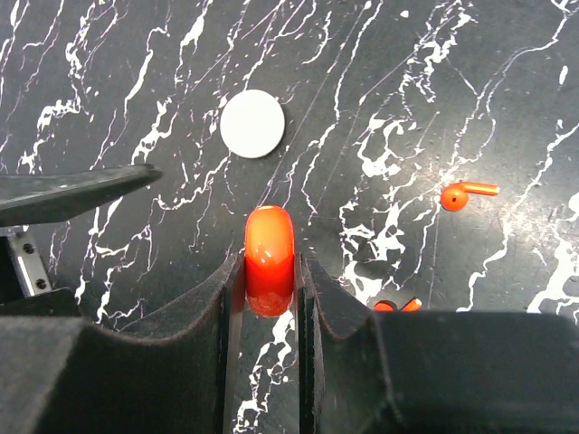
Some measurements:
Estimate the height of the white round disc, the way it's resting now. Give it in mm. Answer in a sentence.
As it sits, the white round disc is 17 millimetres tall.

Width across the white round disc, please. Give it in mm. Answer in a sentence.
The real width of the white round disc is roughly 49 millimetres.

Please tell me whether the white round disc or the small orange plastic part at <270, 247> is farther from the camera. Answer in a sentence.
As for the white round disc and the small orange plastic part at <270, 247>, the farther away is the white round disc.

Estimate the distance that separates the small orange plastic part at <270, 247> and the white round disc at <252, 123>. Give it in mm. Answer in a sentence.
The Euclidean distance from the small orange plastic part at <270, 247> to the white round disc at <252, 123> measures 147 millimetres.

